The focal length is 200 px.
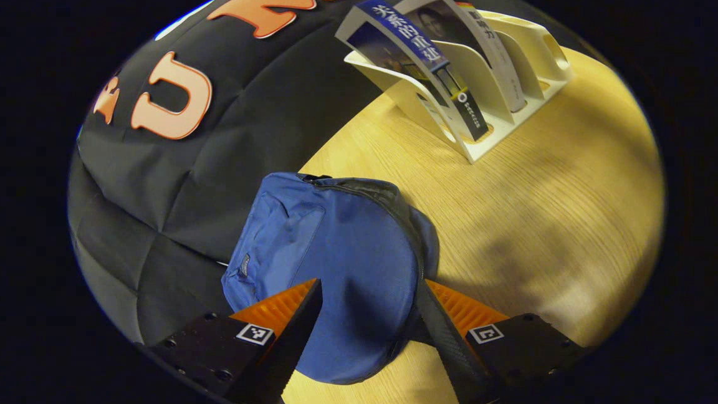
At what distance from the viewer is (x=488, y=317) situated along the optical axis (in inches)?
2.89

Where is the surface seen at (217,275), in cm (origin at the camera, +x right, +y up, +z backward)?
(-51.2, -29.8, -54.0)

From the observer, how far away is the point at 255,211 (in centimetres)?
40.2

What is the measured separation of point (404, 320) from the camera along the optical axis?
12.4 centimetres

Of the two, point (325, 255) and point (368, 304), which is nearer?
point (368, 304)

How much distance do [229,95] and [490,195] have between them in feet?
2.07

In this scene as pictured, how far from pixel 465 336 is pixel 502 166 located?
0.20 meters

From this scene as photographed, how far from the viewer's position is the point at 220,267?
22.56 inches

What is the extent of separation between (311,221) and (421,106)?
215 mm

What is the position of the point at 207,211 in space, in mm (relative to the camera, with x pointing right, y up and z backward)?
(-559, -37, -582)

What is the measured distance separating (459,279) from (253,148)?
646 mm

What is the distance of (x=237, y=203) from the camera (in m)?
0.65

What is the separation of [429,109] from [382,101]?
0.38 m

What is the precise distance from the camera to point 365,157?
1.344ft

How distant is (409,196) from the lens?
10.25 inches

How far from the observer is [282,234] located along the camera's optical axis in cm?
28.9

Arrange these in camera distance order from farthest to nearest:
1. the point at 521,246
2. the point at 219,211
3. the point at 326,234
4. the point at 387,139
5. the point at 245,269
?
the point at 219,211, the point at 387,139, the point at 245,269, the point at 326,234, the point at 521,246

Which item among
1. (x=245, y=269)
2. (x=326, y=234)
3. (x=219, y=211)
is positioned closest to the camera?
(x=326, y=234)

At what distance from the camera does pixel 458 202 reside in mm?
201

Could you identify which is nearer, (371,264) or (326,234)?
(371,264)

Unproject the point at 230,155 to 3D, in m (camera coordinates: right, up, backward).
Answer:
(-0.420, 0.174, -0.538)

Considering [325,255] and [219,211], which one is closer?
[325,255]

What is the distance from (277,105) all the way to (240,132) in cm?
14.7
